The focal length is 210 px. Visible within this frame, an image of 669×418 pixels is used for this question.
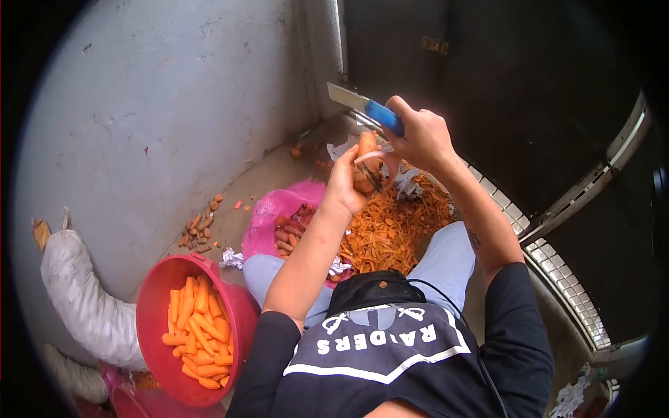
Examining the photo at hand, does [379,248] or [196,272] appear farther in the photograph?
[379,248]

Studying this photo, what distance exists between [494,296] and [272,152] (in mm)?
1461

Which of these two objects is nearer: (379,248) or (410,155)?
(410,155)

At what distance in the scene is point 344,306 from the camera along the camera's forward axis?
0.421 meters

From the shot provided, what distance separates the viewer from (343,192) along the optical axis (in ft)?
1.011

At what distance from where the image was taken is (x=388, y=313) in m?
0.288

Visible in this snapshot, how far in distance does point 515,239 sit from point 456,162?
0.168 m

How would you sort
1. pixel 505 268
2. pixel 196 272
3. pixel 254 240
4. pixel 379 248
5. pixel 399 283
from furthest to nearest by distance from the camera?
pixel 379 248 → pixel 254 240 → pixel 196 272 → pixel 399 283 → pixel 505 268

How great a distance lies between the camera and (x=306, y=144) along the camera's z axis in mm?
1386

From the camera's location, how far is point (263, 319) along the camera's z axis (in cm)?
30.5

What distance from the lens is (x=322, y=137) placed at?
1473 mm

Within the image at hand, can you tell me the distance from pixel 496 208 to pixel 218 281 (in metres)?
0.596

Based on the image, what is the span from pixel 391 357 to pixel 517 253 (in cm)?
25.9

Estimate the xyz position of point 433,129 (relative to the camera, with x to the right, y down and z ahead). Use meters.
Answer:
(0.118, -0.116, 0.241)

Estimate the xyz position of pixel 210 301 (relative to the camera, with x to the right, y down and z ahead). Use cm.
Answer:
(-42.0, 26.1, 54.5)

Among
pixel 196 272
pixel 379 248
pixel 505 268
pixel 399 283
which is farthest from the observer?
pixel 379 248

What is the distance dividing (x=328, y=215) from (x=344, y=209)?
24 millimetres

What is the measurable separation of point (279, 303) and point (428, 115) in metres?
0.354

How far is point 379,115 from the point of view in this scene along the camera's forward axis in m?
0.241

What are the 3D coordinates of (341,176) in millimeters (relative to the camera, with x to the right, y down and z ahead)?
(-2, -62, 306)

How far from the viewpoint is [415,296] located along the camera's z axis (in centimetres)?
41.3

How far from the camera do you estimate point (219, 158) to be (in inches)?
42.27
